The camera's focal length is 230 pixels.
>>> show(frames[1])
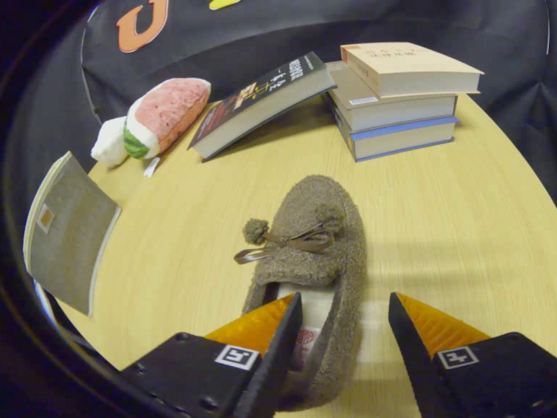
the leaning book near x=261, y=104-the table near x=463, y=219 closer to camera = table
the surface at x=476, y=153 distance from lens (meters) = 0.227
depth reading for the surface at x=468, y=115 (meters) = 0.282
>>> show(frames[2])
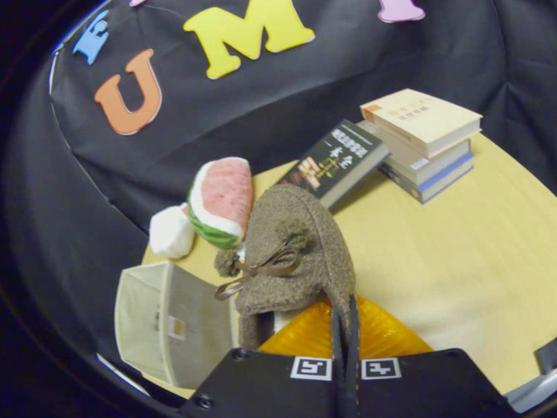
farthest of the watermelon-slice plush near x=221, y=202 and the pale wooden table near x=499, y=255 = watermelon-slice plush
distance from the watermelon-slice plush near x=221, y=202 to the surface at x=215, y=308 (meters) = 0.267
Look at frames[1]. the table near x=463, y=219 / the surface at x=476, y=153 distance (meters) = 0.145
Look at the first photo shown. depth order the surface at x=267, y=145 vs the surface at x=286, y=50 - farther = surface at x=286, y=50
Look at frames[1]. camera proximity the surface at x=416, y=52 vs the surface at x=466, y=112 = surface at x=416, y=52
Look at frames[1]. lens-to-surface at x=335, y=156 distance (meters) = 0.309
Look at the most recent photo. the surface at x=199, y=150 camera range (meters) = 0.795
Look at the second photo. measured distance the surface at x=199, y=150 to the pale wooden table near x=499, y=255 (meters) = 0.909
